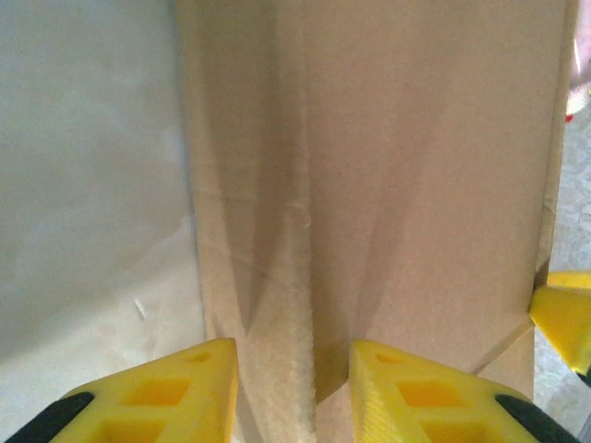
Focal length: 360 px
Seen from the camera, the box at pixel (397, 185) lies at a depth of 11.1 cm.
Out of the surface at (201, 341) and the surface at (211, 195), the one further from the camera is the surface at (201, 341).
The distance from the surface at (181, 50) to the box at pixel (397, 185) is 7.5 cm.
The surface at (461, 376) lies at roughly 7.0 cm from the camera.
